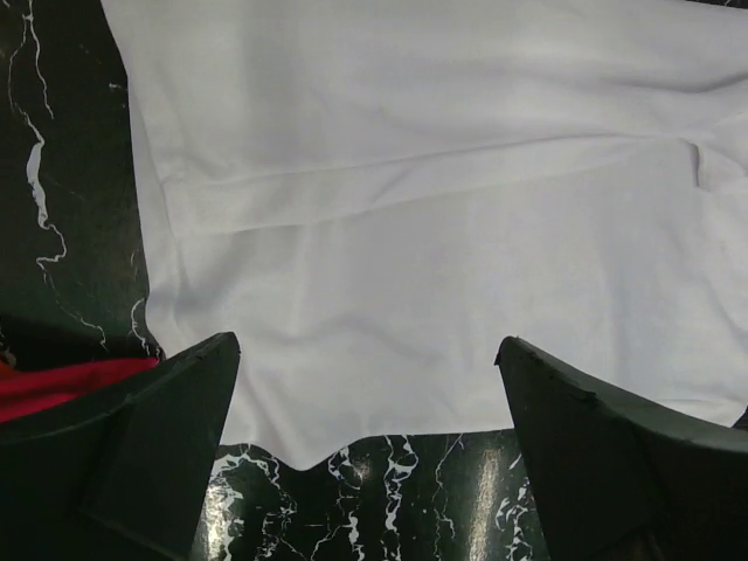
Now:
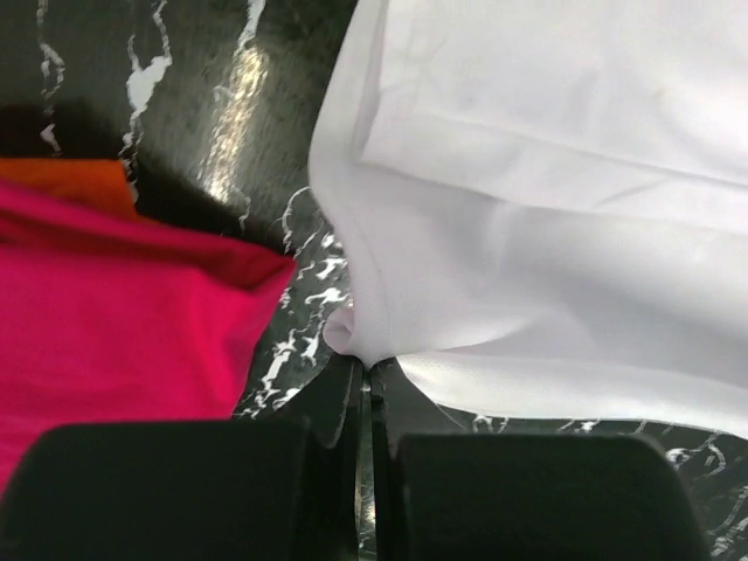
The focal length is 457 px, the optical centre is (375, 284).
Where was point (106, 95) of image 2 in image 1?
out of view
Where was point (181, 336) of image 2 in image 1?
hidden
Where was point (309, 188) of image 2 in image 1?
[141, 301]
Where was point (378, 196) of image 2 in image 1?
[190, 286]
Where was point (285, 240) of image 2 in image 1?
[143, 345]
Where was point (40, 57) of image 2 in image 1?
out of view
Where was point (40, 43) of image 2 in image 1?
out of view
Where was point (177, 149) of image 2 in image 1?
[29, 312]
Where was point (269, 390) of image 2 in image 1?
hidden
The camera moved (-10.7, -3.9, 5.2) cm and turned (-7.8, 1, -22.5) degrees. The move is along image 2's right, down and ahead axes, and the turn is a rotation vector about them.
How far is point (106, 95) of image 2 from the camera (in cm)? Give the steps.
In image 1: out of view, so can't triangulate
Depth ≈ 20.2 cm
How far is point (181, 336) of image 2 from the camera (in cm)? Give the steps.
In image 1: hidden, so can't triangulate
Depth ≈ 22.0 cm
